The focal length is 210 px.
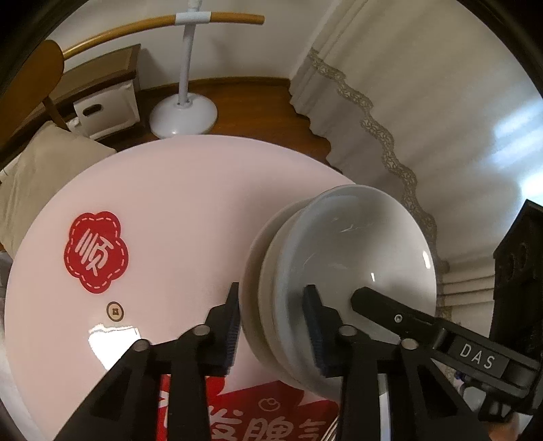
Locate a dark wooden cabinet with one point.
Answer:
[102,78]

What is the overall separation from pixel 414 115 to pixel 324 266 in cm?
90.9

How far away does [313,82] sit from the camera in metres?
1.03

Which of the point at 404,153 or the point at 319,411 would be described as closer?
the point at 319,411

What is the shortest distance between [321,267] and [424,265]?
0.09 metres

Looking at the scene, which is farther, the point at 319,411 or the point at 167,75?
the point at 167,75

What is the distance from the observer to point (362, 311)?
0.502 feet

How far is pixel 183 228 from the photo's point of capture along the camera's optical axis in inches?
7.51

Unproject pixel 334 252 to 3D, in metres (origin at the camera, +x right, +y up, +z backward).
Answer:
(0.047, -0.015, -0.161)

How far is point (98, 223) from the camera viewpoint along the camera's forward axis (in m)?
0.16

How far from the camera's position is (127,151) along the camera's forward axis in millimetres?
189

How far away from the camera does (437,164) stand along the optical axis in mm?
650

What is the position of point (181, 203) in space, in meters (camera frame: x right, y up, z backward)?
(-0.091, 0.030, -0.196)

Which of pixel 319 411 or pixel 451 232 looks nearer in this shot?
pixel 319 411

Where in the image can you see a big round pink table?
[176, 204]

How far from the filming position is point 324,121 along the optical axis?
113.6cm

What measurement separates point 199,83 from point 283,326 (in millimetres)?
1542

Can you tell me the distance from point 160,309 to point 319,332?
151 millimetres

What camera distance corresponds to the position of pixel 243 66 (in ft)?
3.66
